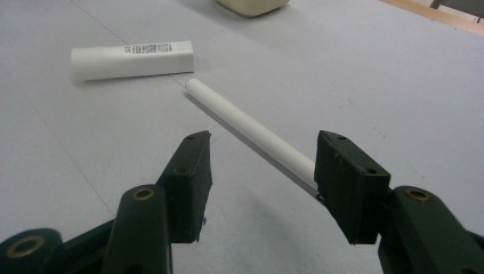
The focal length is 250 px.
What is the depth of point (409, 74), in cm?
22.7
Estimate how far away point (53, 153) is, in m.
0.15
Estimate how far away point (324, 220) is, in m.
0.14
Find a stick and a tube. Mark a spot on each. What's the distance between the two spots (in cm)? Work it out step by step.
Stick: pixel (251, 130), depth ≈ 16.4 cm
Tube: pixel (130, 58), depth ≈ 18.7 cm
Difference across the image ≈ 10.6 cm
Depth difference = 18.7 - 16.4 = 2.3 cm
Straight-line distance = sqrt(difference across the image^2 + depth difference^2) = sqrt(10.6^2 + 2.3^2) = 10.8 cm
